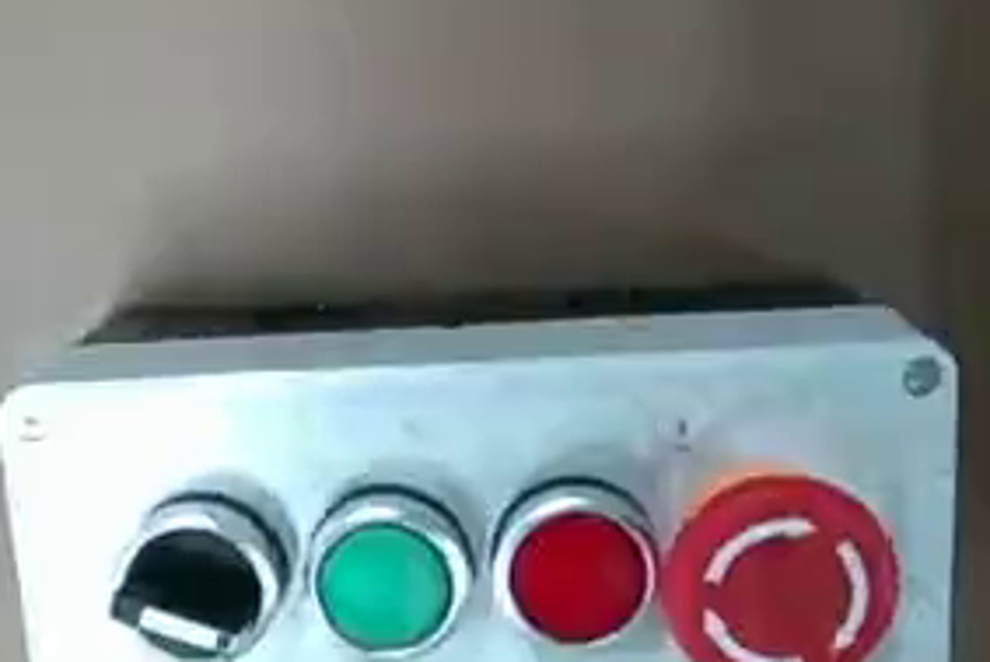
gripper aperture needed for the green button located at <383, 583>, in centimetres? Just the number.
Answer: 2.3
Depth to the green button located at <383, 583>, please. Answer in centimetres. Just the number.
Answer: 23.3
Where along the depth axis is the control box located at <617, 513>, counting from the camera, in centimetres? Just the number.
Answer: 23.2
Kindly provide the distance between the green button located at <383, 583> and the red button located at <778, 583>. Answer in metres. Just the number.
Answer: 0.066
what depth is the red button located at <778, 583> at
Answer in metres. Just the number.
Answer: 0.222
